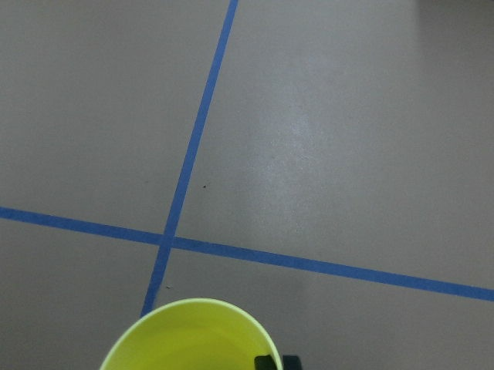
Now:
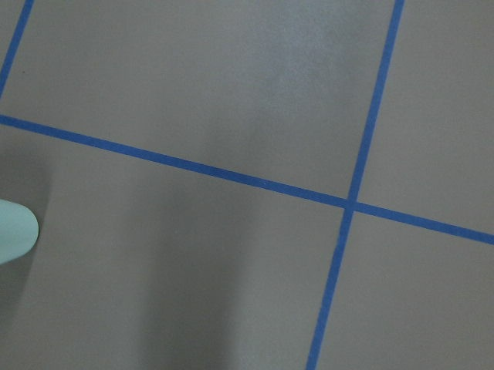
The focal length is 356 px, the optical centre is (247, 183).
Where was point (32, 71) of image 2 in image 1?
[216, 186]
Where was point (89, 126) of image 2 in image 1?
[293, 245]
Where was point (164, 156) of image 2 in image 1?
[391, 274]
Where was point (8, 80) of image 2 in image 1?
[189, 197]
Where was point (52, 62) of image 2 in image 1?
[238, 176]
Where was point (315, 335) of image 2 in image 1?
out of view
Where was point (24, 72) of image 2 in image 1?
[207, 187]
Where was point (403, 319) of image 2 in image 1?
out of view
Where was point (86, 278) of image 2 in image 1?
out of view
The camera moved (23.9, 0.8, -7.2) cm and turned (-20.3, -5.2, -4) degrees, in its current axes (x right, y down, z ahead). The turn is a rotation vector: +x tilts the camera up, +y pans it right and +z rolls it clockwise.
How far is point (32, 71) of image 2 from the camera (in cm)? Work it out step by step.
Match in image 1: (216, 186)
Lens distortion: small
Without the rotation = (216, 186) rotated by (20.3, 5.2, 4) degrees = (252, 54)
Shift in x = 252 - 32 = 220 px
Pixels from centre = 252 - 247 = 5 px
Depth = (focal length * move right - pixels from centre * move ahead) / shift = (356 * 23.9 - 5 * (-7.2)) / 220 = (8508.4 - (-36)) / 220 = 8544.4 / 220 = 38.8 cm
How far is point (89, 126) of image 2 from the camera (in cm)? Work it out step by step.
Match in image 1: (293, 245)
Lens distortion: small
Without the rotation = (293, 245) rotated by (20.3, 5.2, 4) degrees = (327, 122)
Shift in x = 327 - 89 = 238 px
Pixels from centre = 327 - 247 = 80 px
Depth = (focal length * move right - pixels from centre * move ahead) / shift = (356 * 23.9 - 80 * (-7.2)) / 238 = (8508.4 - (-576)) / 238 = 9084.4 / 238 = 38.2 cm
